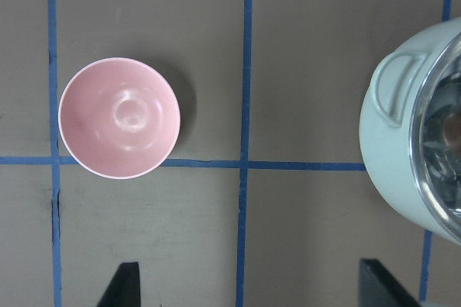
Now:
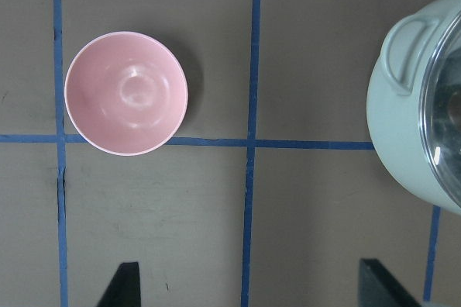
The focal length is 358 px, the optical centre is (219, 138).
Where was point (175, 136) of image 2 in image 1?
[169, 157]
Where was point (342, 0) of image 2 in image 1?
[332, 24]
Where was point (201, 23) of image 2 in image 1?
[194, 47]
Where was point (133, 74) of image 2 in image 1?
[127, 97]
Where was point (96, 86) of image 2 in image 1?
[90, 110]
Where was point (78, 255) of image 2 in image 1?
[72, 276]
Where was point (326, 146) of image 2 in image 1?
[318, 168]
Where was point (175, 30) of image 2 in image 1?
[168, 54]
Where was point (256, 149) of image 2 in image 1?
[249, 170]
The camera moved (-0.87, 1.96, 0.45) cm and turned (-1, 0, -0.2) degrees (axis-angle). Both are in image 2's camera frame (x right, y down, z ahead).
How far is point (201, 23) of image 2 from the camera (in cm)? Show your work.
Same point in image 1: (194, 47)
Lens distortion: small
Without the rotation = (194, 47) rotated by (1, 0, 0.2) degrees = (194, 40)
Shift in y = 40 − 23 = 17 px
Pixels from centre = 40 − 138 = -98 px
Depth = (focal length × move down − pixels from centre × move ahead) ÷ shift = (358 × 1.96 − (-98) × 0.45) ÷ 17 = (701.68 − (-44.1)) ÷ 17 = 745.78 ÷ 17 = 43.9 cm
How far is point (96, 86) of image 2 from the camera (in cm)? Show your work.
Same point in image 1: (90, 110)
Lens distortion: small
Without the rotation = (90, 110) rotated by (1, 0, 0.2) degrees = (90, 103)
Shift in y = 103 − 86 = 17 px
Pixels from centre = 103 − 138 = -35 px
Depth = (focal length × move down − pixels from centre × move ahead) ÷ shift = (358 × 1.96 − (-35) × 0.45) ÷ 17 = (701.68 − (-15.75)) ÷ 17 = 717.43 ÷ 17 = 42.2 cm
